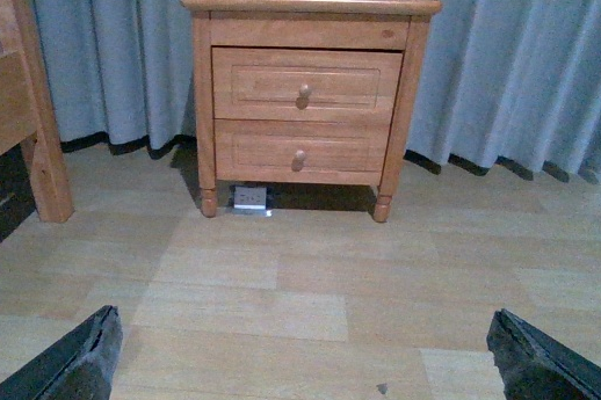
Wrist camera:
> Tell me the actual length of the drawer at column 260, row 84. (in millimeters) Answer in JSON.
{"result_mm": 368}
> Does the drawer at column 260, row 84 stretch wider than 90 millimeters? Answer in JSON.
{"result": true}
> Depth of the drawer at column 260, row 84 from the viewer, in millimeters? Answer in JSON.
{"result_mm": 932}
